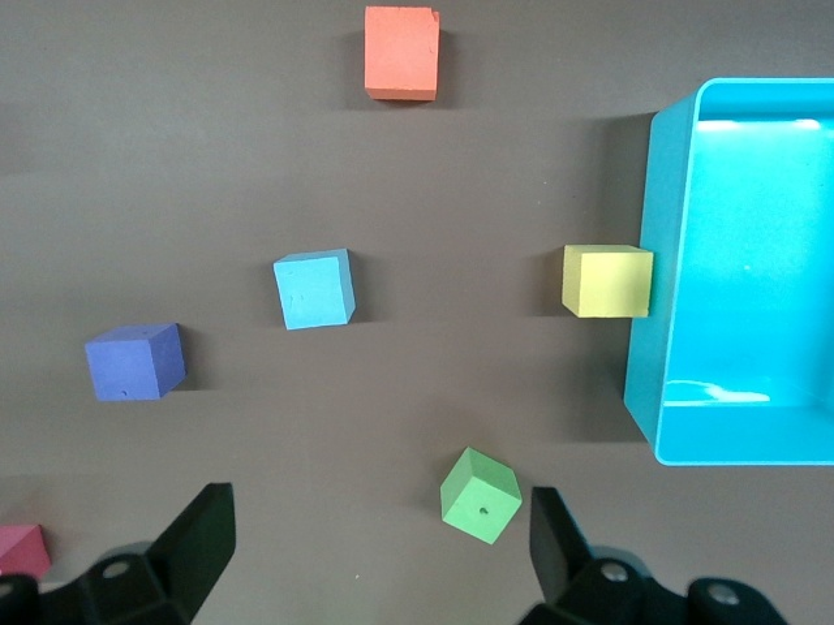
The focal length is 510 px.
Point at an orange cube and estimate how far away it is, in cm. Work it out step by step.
Location: (400, 33)
Opposite edges: (365, 52), (437, 54)
Size in pixels = sqrt((437 - 365)^2 + (54 - 52)^2) = 72 px
Actual size: about 5.8 cm
Depth = focal length * actual size / size in pixels = 510 * 5.8 / 72 = 41.1 cm
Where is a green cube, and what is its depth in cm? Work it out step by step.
Location: (478, 491)
Opposite edges: (446, 479), (514, 513)
Size in pixels = sqrt((514 - 446)^2 + (513 - 479)^2) = 76 px
Actual size: about 8.1 cm
Depth = focal length * actual size / size in pixels = 510 * 8.1 / 76 = 54.4 cm
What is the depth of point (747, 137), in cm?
47.5
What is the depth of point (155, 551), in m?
0.113
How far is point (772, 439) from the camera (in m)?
0.478
